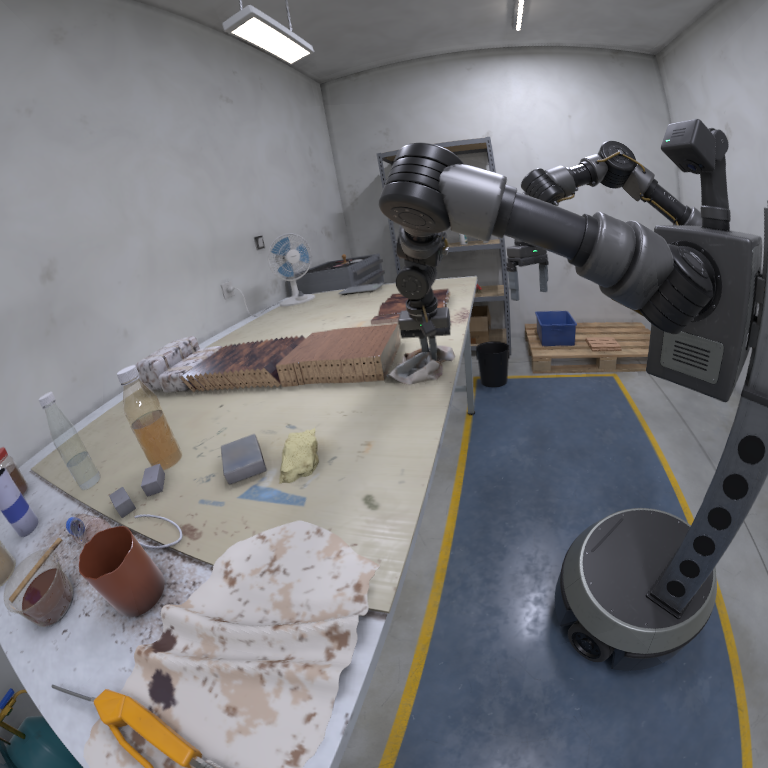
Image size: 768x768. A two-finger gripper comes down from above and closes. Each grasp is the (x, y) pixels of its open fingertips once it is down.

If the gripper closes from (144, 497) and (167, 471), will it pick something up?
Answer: No

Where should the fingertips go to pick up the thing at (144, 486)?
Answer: [[139, 491], [172, 478]]

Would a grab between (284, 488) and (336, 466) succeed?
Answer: No

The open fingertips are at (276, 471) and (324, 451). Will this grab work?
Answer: Yes

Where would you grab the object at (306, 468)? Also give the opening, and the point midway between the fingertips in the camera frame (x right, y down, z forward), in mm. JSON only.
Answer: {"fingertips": [[279, 469], [323, 448]], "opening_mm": 81, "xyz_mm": [-134, 122, 564]}

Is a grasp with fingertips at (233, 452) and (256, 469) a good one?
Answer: No

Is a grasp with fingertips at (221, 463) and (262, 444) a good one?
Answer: Yes

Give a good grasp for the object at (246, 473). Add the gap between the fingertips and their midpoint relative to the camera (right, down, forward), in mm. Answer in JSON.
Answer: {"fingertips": [[221, 469], [267, 452]], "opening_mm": 90, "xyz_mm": [-245, 136, 584]}

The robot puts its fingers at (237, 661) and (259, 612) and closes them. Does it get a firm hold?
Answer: No

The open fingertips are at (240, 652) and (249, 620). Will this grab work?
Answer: Yes

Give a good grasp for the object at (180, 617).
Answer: [[242, 655], [248, 617]]

